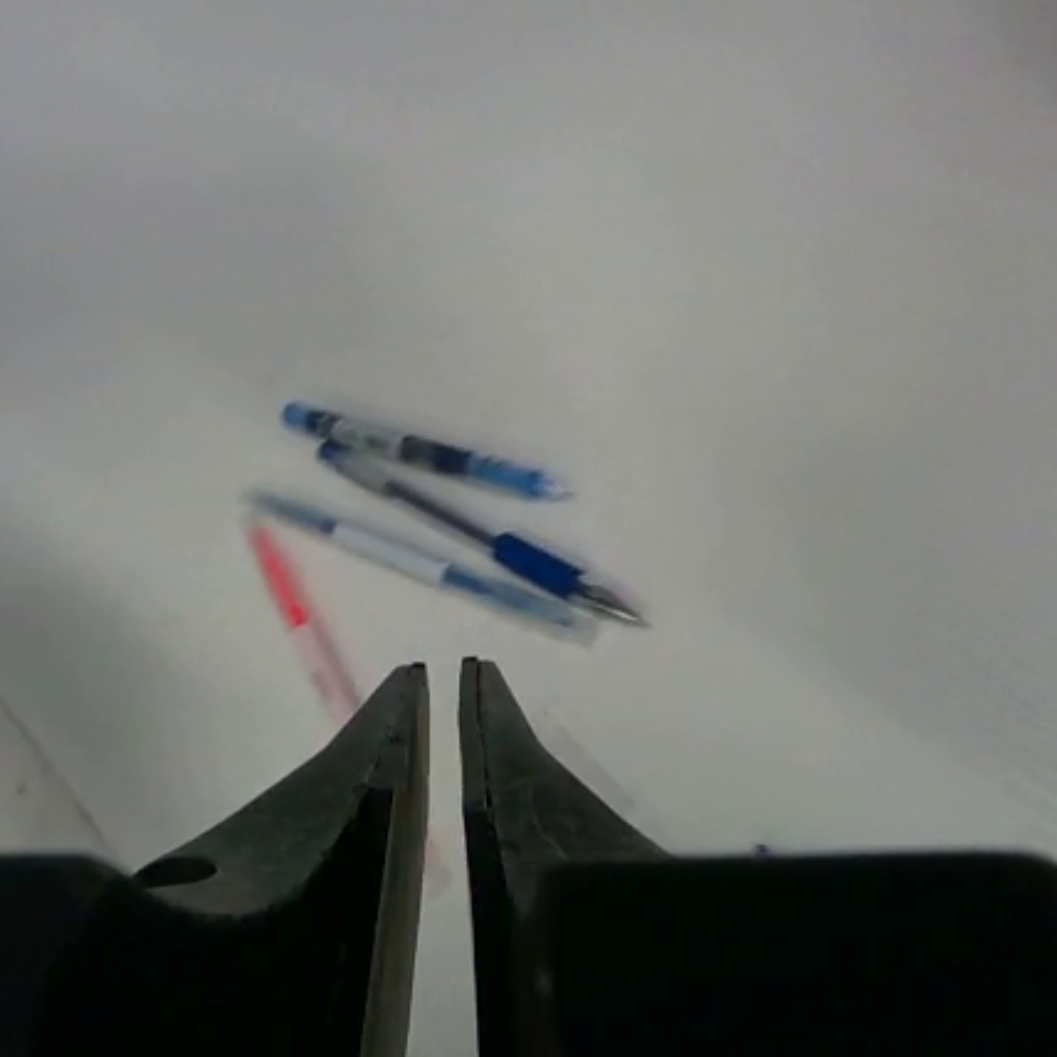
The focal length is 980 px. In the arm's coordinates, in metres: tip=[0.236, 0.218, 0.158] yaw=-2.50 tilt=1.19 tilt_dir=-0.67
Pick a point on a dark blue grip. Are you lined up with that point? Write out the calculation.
Dark blue grip: at (514, 554)
Going straight down, the gripper lands at: (734, 726)
Gap right in the picture: about -0.062 m
Gap up in the picture: about 0.054 m
Picture right, in the arm's axes = (cos(yaw), sin(yaw)) = (cos(-2.50), sin(-2.50)) = (-0.801, -0.598)
Picture up, in the arm's axes = (-sin(yaw), cos(yaw)) = (0.598, -0.801)
Move = gap right * picture right + gap up * picture up = -0.062 * (-0.801, -0.598) + 0.054 * (0.598, -0.801) = (0.082, -0.006) m
New position = tip + move = (0.236, 0.218) + (0.082, -0.006) = (0.318, 0.212) m
Distance to move = sqrt(0.082^2 + (-0.006)^2) = 0.082 m
Lined up (within 0.02 m)? 0.082 >= 0.02, so no
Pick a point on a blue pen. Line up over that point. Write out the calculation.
Blue pen: at (371, 438)
Going straight down, the gripper lands at: (734, 726)
Gap right in the picture: about -0.113 m
Gap up in the picture: about 0.101 m
Picture right, in the arm's axes = (cos(yaw), sin(yaw)) = (cos(-2.50), sin(-2.50)) = (-0.801, -0.598)
Picture up, in the arm's axes = (-sin(yaw), cos(yaw)) = (0.598, -0.801)
Move = gap right * picture right + gap up * picture up = -0.113 * (-0.801, -0.598) + 0.101 * (0.598, -0.801) = (0.151, -0.013) m
New position = tip + move = (0.236, 0.218) + (0.151, -0.013) = (0.387, 0.205) m
Distance to move = sqrt(0.151^2 + (-0.013)^2) = 0.152 m
Lined up before moving (within 0.02 m)? 0.152 >= 0.02, so no
